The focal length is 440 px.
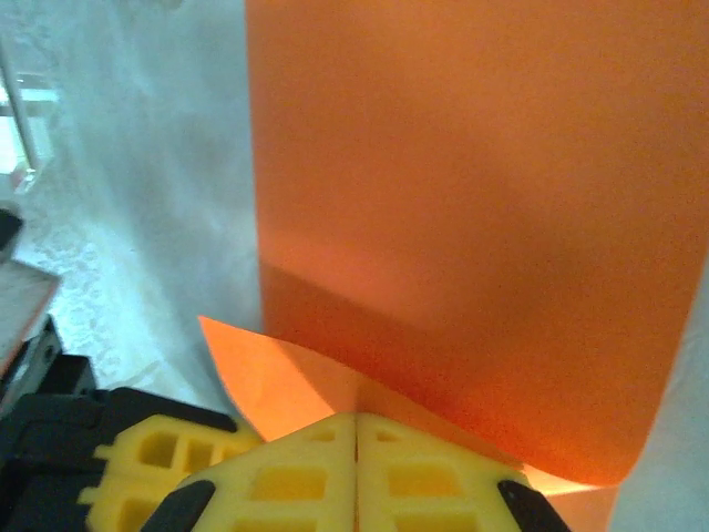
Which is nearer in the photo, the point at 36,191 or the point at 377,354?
the point at 377,354

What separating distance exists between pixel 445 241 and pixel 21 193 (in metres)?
0.438

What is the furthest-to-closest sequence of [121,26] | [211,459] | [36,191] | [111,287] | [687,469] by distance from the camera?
[36,191], [111,287], [121,26], [211,459], [687,469]

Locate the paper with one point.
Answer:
(465, 188)

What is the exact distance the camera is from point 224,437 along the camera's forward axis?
133mm

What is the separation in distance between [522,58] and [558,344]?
44 mm

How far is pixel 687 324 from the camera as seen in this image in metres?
0.056

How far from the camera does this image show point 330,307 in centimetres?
10.9

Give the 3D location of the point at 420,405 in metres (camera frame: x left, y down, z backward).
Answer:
(-0.013, 0.027, -0.088)

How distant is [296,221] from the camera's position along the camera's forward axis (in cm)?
11.0

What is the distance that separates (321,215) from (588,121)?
0.196ft

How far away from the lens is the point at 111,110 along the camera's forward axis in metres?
0.184

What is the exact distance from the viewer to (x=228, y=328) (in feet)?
0.429

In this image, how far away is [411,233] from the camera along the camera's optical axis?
0.085 metres

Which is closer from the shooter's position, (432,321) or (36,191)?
(432,321)

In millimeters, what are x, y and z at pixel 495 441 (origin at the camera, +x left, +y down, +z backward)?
(-26, 32, -81)

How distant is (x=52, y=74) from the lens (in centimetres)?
23.3

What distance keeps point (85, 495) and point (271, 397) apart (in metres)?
0.049
